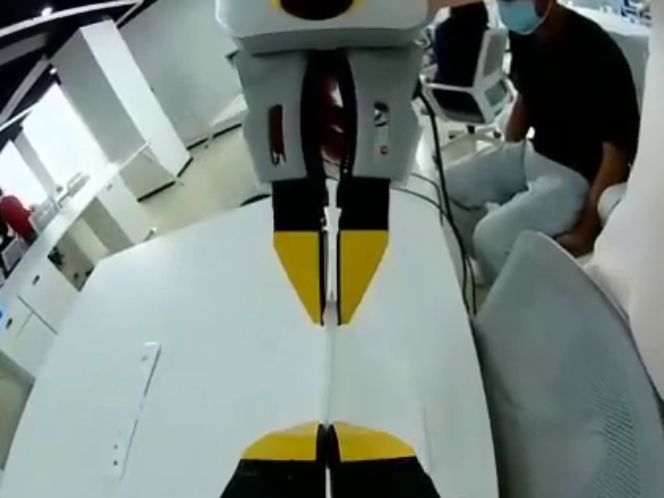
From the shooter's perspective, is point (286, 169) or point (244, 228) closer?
point (286, 169)

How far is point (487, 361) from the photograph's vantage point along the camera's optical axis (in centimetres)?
37.8

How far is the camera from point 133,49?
3.705 meters

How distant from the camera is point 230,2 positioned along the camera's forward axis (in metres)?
0.089

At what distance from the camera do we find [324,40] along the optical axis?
113 mm

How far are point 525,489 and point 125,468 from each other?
0.604m

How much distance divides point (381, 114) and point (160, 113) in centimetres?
483.5

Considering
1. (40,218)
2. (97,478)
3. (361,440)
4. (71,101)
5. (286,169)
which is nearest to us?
(361,440)

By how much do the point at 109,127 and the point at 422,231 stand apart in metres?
4.444

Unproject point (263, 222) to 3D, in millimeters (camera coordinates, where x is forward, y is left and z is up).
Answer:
(818, 170, 68)

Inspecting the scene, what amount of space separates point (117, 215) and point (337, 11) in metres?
3.542

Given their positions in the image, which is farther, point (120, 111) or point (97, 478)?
point (120, 111)

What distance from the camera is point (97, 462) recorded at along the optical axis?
423 millimetres

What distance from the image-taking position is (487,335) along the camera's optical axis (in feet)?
1.271

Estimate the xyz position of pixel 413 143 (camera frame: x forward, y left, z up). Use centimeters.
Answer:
(13.8, -3.5, 4.6)

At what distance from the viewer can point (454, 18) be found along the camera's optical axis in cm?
140.8

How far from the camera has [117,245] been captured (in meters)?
3.043

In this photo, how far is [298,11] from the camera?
0.094m

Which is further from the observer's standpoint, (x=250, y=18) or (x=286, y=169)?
(x=286, y=169)

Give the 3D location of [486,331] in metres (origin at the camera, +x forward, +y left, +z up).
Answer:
(0.390, -0.200, -0.104)

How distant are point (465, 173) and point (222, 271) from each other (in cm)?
79.0

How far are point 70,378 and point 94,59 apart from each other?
410.0 centimetres

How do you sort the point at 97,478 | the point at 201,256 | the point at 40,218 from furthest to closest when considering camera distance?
the point at 40,218
the point at 201,256
the point at 97,478
